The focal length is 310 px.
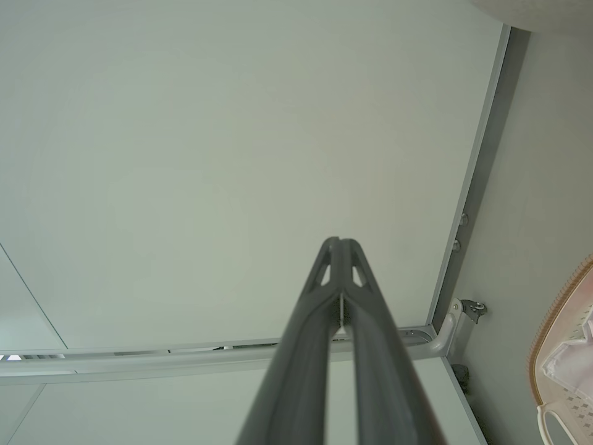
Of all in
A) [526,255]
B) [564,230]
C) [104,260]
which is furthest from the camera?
[104,260]

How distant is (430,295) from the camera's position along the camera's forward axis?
91.3cm

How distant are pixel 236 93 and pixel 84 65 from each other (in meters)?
0.282

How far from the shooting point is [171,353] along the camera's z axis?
0.903 meters

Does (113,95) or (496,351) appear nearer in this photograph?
(113,95)

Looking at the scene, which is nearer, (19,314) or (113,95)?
(113,95)

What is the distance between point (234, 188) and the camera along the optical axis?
0.731 meters

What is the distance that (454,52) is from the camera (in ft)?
1.873

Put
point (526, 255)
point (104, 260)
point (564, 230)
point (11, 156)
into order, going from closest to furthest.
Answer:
point (564, 230) → point (526, 255) → point (11, 156) → point (104, 260)

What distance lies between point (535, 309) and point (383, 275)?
0.380 metres

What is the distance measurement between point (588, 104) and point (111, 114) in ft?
2.907

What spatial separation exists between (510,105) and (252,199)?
0.642 meters

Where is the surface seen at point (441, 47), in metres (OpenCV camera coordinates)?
(0.289, -0.348, 0.568)

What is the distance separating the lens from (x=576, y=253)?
18.95 inches

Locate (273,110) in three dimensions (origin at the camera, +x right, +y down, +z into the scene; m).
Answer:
(-0.046, -0.234, 0.644)

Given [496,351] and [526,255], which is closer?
[526,255]

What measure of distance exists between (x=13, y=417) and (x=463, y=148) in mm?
1248

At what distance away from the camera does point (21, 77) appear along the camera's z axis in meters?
0.610

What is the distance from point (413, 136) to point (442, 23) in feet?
0.728

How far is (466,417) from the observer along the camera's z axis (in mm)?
708

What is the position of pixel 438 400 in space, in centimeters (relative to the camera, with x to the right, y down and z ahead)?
(36.9, 46.3, 74.7)

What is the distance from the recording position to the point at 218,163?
2.296ft

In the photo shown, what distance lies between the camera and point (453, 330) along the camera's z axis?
0.806 metres
